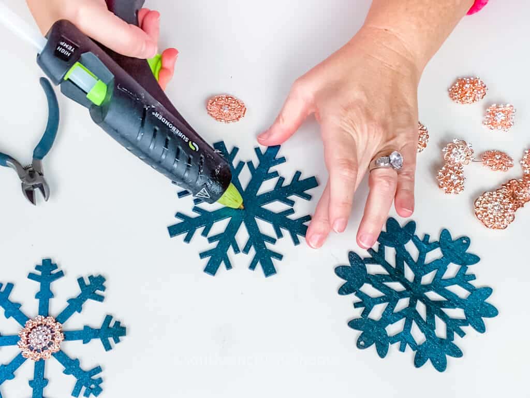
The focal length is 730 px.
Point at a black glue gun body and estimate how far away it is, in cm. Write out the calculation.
Position in the image: (134, 107)
Edge pixels: (53, 27), (221, 194)
Apparent span = sqrt((221 - 53)**2 + (194 - 27)**2) = 237 px
Physical span ~ 14.5 cm
Distance from the camera = focal length * physical span / apparent span = 730 * 14.5 / 237 = 44.7 cm
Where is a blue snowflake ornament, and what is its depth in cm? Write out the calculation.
Position in the image: (414, 294)
Edge pixels: (338, 267), (484, 325)
Apparent span = sqrt((484 - 338)**2 + (325 - 267)**2) = 157 px
Physical span ~ 10.4 cm
Distance from the camera = focal length * physical span / apparent span = 730 * 10.4 / 157 = 48.4 cm
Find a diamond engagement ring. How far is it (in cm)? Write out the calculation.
Position in the image: (388, 161)
Edge pixels: (370, 165), (402, 159)
Apparent span = sqrt((402 - 370)**2 + (165 - 159)**2) = 33 px
Physical span ~ 2.3 cm
Distance from the camera = focal length * physical span / apparent span = 730 * 2.3 / 33 = 50.9 cm
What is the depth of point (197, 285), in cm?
48.3
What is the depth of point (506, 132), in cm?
54.3
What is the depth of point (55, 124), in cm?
51.9
